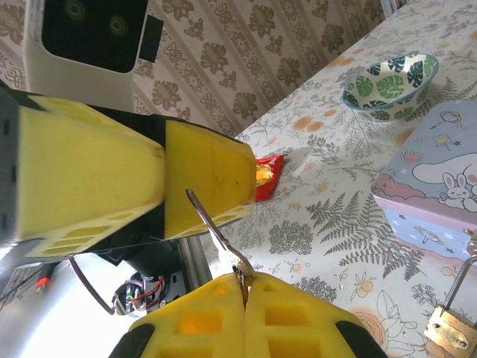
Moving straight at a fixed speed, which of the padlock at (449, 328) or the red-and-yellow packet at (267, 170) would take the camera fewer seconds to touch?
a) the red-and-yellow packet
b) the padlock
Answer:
b
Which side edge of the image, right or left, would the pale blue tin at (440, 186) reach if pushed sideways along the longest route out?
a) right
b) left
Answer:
b
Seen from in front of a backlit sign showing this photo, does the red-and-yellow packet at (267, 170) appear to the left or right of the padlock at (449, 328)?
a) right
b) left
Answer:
b
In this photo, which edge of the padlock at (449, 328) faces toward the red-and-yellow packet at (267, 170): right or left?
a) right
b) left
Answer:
b
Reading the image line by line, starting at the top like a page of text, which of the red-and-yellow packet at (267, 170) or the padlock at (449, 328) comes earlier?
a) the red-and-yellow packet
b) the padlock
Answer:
a
